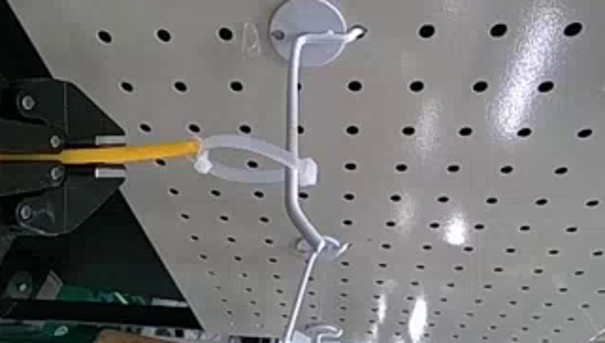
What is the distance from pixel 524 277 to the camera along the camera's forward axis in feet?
1.067

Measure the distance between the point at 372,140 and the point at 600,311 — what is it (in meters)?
0.294

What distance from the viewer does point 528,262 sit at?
1.007 ft

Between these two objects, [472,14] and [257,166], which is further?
[257,166]

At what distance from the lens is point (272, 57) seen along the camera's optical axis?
18.6cm

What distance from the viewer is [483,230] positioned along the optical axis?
0.279m

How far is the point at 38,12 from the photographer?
0.579ft

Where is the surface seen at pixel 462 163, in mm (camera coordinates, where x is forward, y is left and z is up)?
(231, -89, 5)

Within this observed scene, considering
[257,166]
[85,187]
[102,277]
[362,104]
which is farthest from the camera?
[102,277]

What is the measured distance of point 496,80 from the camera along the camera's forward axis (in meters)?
0.188

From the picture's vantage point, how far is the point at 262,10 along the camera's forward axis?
0.169 m

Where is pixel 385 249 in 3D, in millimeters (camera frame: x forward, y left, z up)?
(306, -61, -58)

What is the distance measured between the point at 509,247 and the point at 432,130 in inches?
5.28

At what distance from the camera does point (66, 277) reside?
58.9cm

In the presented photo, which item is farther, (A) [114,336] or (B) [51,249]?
(B) [51,249]

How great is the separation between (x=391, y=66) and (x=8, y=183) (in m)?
0.152

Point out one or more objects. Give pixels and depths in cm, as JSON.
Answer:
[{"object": "hook", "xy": [294, 110], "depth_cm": 14.6}]

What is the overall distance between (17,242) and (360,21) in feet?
1.792
